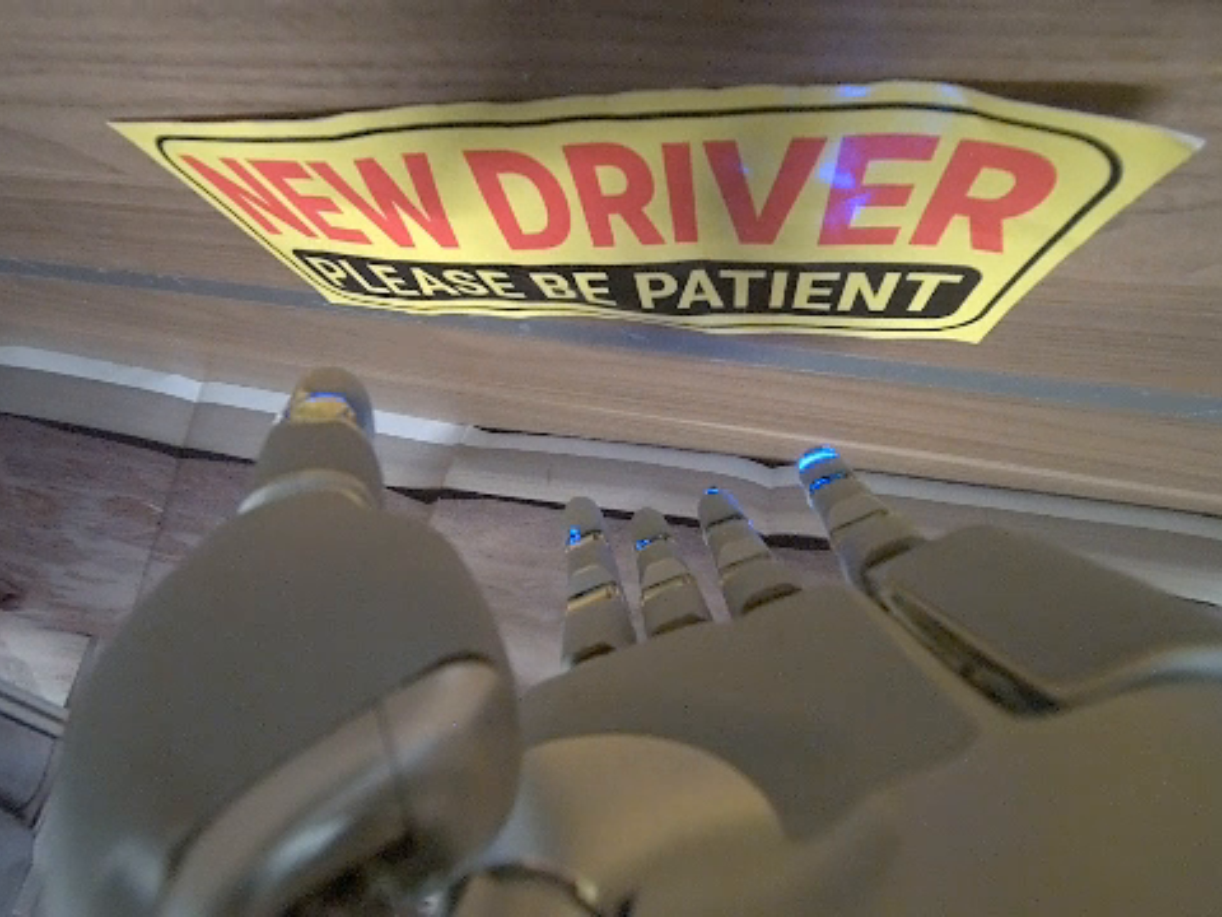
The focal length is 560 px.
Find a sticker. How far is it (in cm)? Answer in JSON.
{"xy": [866, 212], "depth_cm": 14.5}
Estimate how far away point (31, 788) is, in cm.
41.7
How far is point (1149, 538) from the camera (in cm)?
31.0
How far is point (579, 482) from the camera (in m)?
0.39
